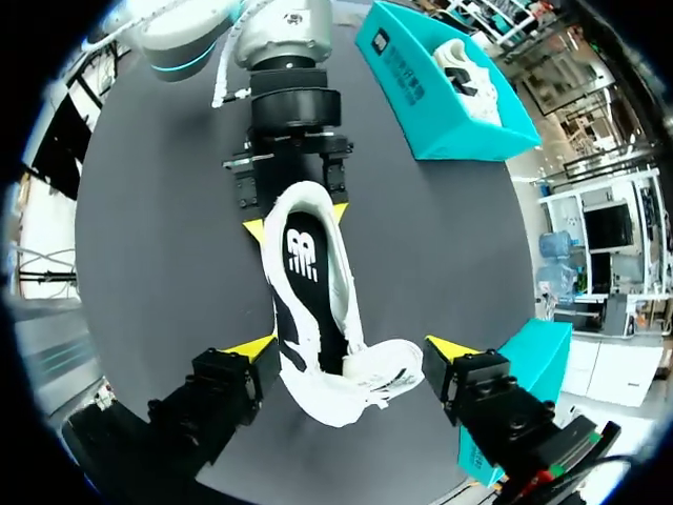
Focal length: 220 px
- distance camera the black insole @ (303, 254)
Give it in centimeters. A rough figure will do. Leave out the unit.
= 24
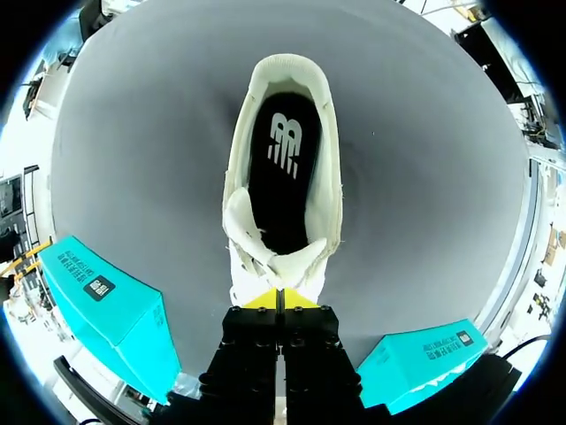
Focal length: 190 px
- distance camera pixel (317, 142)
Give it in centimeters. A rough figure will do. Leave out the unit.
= 16
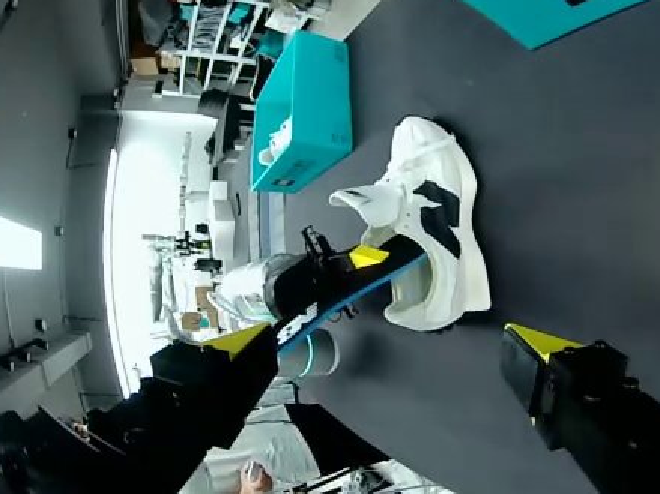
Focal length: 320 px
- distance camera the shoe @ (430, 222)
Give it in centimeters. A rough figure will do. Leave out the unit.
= 34
